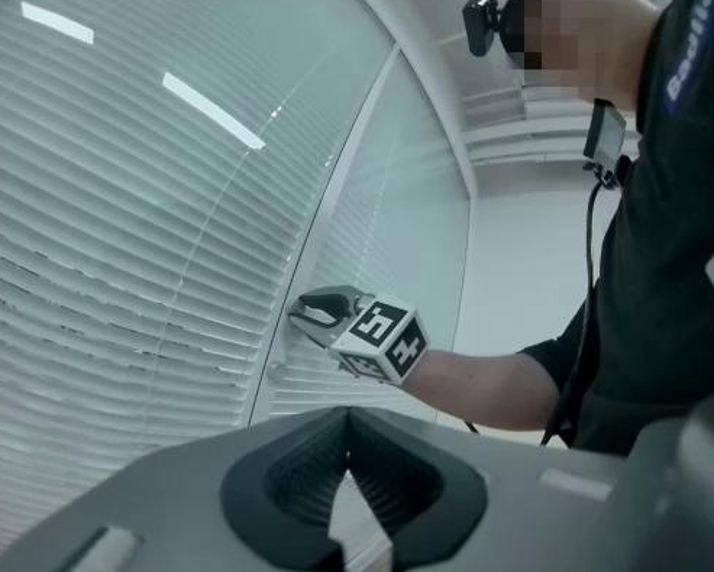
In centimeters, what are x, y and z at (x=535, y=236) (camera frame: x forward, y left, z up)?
(113.7, -109.6, 32.1)

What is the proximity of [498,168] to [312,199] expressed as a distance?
1.854 meters

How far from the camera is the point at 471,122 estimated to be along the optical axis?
1.335 meters

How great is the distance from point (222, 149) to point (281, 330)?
29.7 centimetres

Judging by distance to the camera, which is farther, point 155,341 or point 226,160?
point 226,160

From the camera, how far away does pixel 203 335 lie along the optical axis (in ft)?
0.864

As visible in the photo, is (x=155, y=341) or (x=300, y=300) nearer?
(x=155, y=341)

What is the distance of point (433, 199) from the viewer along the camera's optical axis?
815mm

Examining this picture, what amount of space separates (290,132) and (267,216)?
0.176 meters

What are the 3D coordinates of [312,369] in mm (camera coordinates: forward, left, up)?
(391, 85, -159)

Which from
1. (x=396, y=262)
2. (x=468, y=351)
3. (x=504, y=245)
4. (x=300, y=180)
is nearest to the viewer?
(x=300, y=180)

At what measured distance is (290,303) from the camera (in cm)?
34.3

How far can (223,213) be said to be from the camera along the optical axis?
0.933ft

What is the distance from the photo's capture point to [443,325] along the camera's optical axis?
0.907 m

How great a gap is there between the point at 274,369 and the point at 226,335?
91mm

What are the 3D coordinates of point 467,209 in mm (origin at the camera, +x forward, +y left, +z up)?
(1214, -657, 467)

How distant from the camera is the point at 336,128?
434 mm

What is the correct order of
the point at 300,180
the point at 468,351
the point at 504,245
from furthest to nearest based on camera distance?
the point at 504,245
the point at 468,351
the point at 300,180

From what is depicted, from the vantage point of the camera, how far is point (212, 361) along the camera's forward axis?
0.886ft

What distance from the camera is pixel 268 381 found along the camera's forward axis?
308mm

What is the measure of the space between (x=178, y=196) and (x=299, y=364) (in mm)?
325

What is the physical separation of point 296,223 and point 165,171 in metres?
0.217

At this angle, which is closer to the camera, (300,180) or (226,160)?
(226,160)
